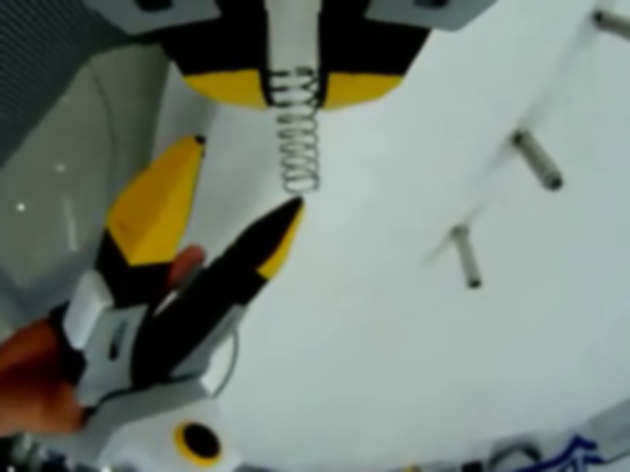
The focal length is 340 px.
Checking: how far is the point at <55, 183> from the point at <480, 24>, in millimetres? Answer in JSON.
{"value_mm": 322}

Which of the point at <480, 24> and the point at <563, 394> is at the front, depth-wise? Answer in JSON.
{"value": "point at <480, 24>"}

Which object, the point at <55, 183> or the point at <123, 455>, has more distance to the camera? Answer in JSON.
{"value": "point at <55, 183>"}

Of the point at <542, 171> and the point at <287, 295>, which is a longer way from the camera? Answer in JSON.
{"value": "point at <287, 295>"}

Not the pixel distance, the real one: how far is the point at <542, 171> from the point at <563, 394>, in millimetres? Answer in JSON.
{"value_mm": 626}

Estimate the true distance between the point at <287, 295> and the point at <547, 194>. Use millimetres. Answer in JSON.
{"value_mm": 273}

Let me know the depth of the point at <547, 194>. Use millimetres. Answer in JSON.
{"value_mm": 233}

